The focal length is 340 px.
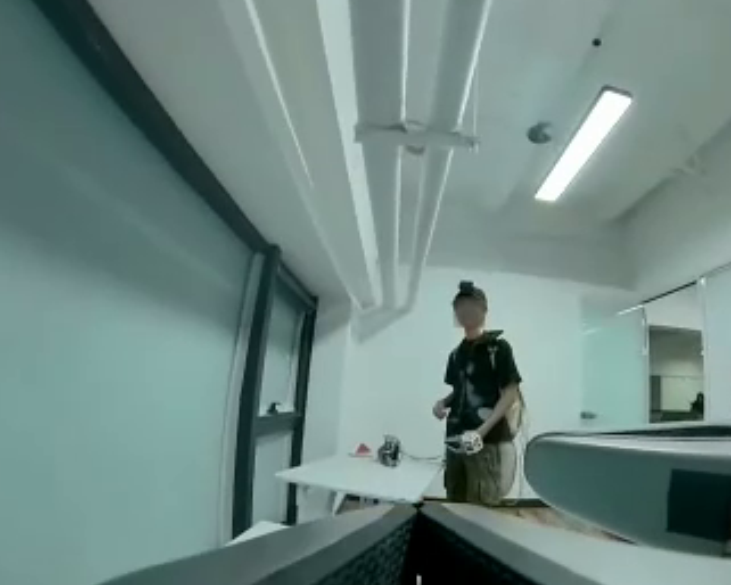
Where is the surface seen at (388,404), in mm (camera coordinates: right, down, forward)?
(214, 1121, 3339)

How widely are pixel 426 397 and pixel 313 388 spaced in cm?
138.4

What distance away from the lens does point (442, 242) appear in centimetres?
381.8

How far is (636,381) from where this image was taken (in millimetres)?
3097

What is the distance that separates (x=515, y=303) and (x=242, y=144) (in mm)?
3287

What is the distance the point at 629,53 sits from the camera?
1.707m

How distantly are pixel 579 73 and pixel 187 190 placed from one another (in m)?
2.547

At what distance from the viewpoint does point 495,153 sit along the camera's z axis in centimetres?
297.6

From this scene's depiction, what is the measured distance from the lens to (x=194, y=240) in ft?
3.819

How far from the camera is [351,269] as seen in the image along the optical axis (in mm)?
2478

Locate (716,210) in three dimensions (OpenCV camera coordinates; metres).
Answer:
(3.094, -0.885, 2.175)

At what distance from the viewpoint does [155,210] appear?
951 mm

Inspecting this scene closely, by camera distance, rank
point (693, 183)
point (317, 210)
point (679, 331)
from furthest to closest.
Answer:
point (679, 331)
point (693, 183)
point (317, 210)

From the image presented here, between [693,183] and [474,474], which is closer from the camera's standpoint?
[474,474]

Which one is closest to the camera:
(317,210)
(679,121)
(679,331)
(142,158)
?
(142,158)

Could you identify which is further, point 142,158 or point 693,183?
point 693,183

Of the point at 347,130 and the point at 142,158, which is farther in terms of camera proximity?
the point at 347,130

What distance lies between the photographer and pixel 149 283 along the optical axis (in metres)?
0.947

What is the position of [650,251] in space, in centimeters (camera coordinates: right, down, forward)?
(319.3, -57.8, 315.5)

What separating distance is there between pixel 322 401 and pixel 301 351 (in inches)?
15.31

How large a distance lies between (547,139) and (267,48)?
2089 millimetres

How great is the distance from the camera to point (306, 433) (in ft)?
7.788

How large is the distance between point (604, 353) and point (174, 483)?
4.032 m
